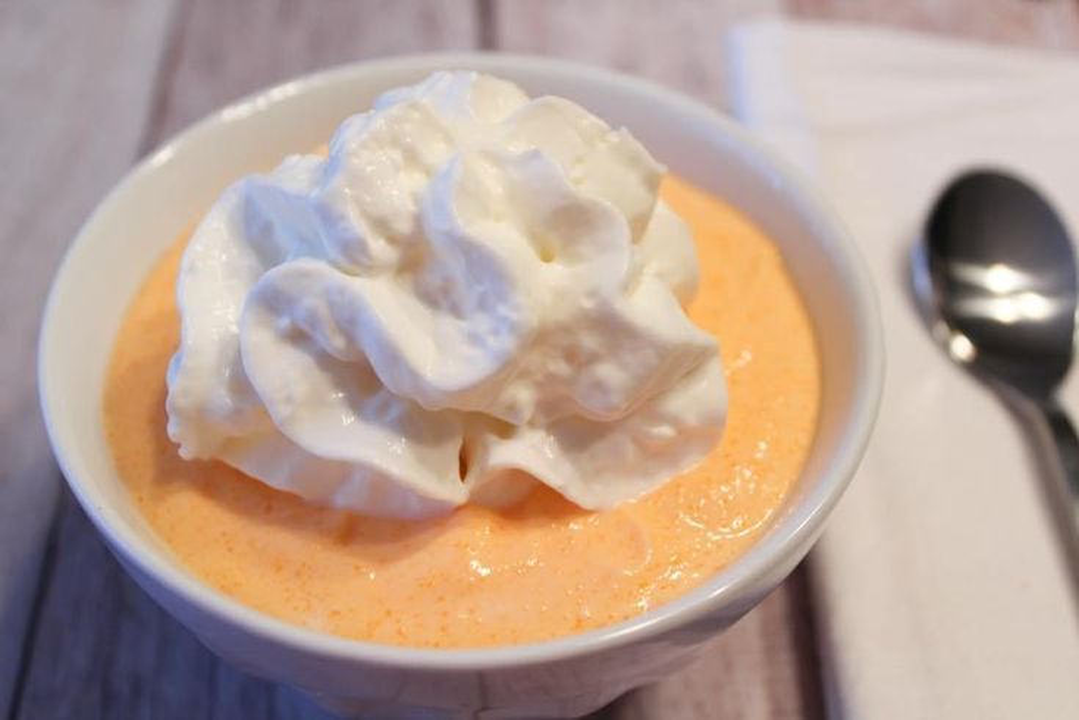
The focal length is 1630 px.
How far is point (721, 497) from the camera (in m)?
0.233
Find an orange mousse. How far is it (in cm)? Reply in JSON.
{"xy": [480, 542], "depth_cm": 22.5}
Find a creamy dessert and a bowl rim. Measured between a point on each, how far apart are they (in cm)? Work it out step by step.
Creamy dessert: at (463, 379), depth ≈ 22.0 cm
Bowl rim: at (555, 647), depth ≈ 20.3 cm
Offset in the image plane ≈ 3.5 cm
Depth offset = 22.0 - 20.3 = 1.7 cm
Distance = √(offset in the image plane² + depth offset²) = √(3.5² + 1.7²) = 3.9 cm
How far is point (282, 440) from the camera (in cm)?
22.9
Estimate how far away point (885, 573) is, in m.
0.265
